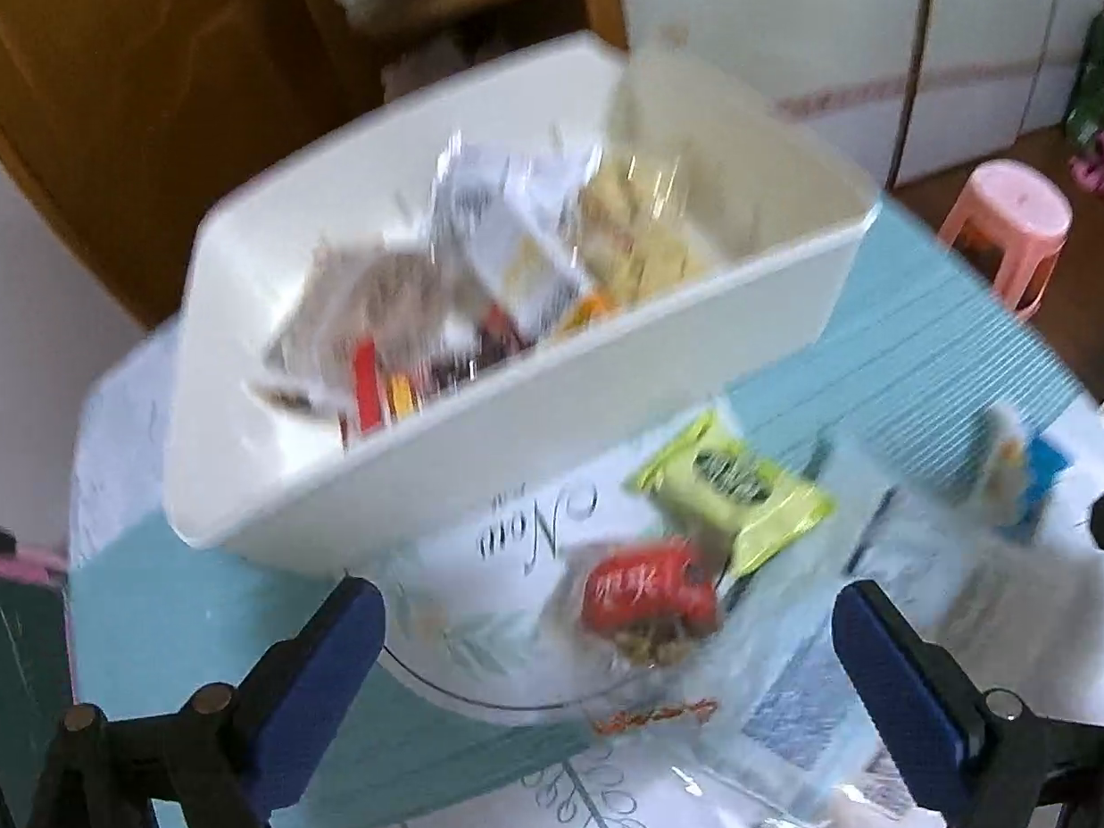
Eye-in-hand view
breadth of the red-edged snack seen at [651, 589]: 4.7 cm
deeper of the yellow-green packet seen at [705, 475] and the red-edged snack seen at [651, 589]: the yellow-green packet
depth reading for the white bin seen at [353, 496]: 18.0 cm
